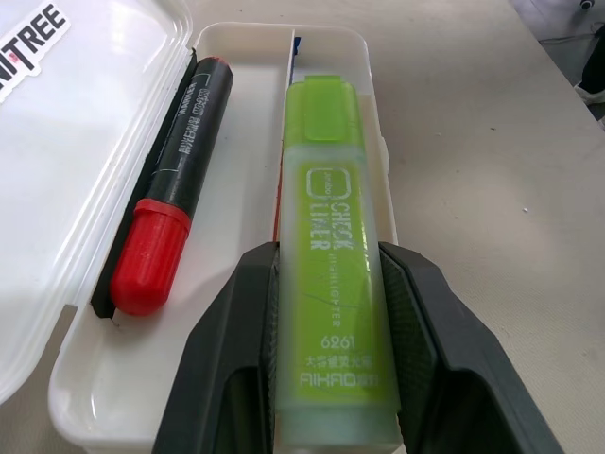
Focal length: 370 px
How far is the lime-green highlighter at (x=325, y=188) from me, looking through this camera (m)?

I'd say 0.099 meters.

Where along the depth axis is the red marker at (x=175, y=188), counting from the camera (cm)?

That's 11.9 centimeters.

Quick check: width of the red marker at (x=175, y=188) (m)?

Just about 0.015 meters.

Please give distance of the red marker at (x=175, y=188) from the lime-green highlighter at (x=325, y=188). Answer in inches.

Just about 2.0 inches.

